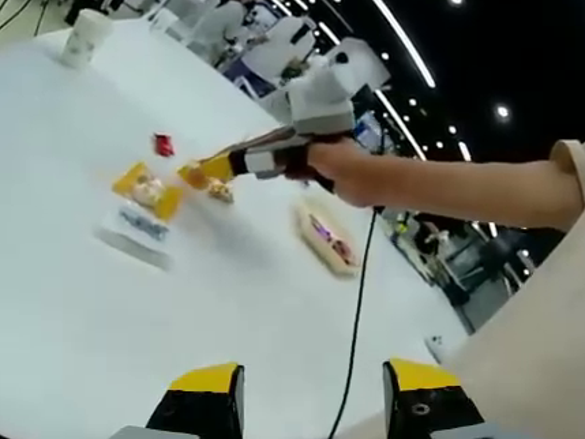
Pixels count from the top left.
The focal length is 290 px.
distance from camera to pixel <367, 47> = 490 centimeters.
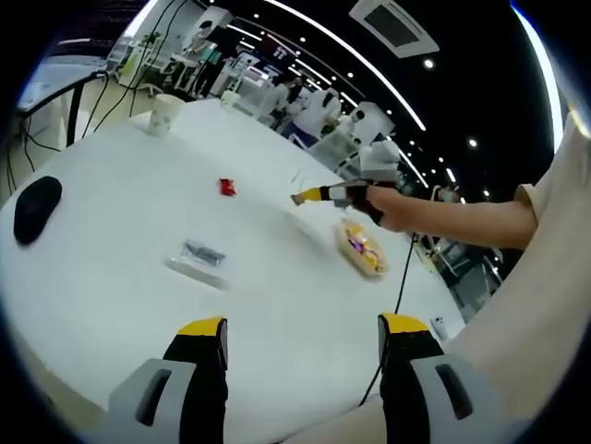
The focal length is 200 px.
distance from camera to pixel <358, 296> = 39 centimeters.
